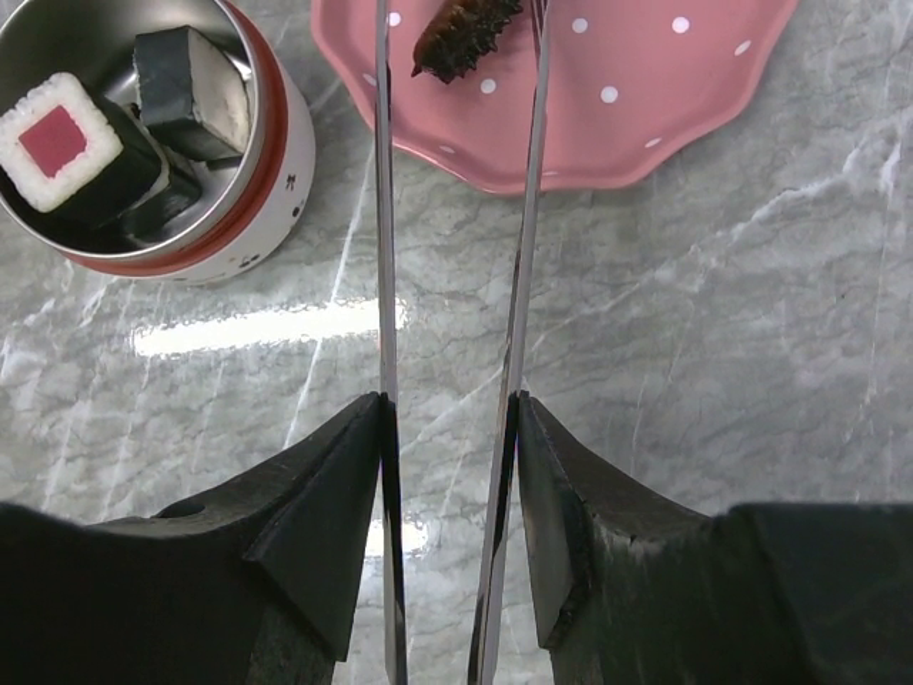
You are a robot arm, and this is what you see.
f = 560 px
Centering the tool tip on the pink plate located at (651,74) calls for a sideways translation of 8 centimeters right.
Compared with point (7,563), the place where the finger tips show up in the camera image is higher.
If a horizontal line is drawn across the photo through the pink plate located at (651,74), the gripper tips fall below it.
